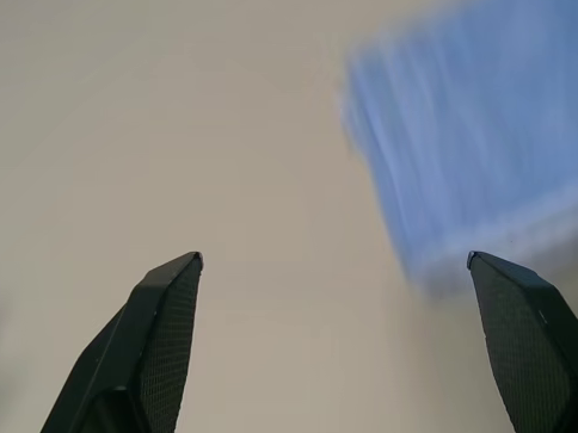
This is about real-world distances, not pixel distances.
* **point <166, 307> / point <573, 356> distance:** 7.7 cm
* **distance camera to point <129, 381>:** 7.8 cm
* **distance camera to point <117, 365>:** 8.2 cm
